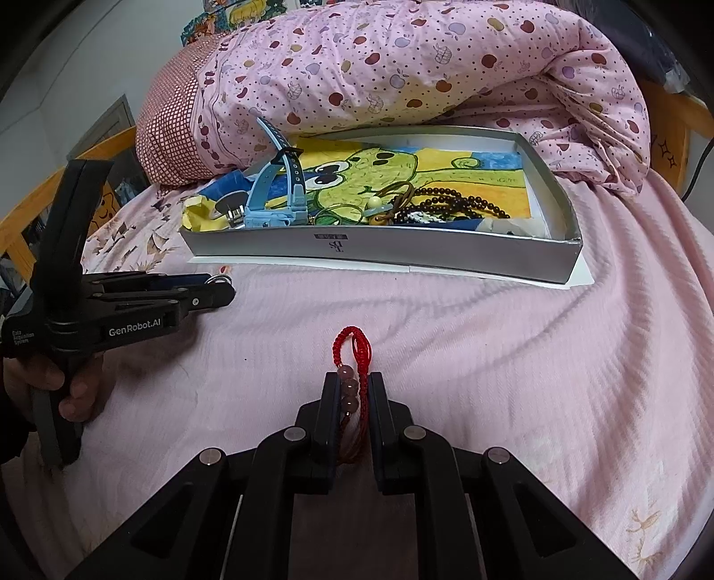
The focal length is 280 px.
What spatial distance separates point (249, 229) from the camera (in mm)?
196

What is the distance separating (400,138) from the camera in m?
0.32

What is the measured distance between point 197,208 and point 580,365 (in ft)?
1.16

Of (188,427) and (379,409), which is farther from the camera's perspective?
(188,427)

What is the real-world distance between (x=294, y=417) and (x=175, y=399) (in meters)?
0.08

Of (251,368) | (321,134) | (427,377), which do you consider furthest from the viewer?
(321,134)

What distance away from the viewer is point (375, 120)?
290mm

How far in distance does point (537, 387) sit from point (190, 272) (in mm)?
286

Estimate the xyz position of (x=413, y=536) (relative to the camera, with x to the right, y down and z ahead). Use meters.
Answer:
(0.023, 0.085, 0.075)

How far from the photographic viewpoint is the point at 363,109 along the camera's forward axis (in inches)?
10.54

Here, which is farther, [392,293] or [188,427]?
[392,293]

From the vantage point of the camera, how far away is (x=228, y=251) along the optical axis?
229 mm

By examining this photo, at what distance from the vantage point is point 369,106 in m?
0.26

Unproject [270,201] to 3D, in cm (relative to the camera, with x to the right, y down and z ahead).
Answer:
(-9.6, -12.8, 29.5)

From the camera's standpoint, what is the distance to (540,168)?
0.641 ft

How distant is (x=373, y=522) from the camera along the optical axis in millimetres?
83

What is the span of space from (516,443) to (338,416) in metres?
0.08

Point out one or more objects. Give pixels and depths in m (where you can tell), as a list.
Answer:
- red string bracelet [358, 346]
- tray [402, 257]: 0.174 m
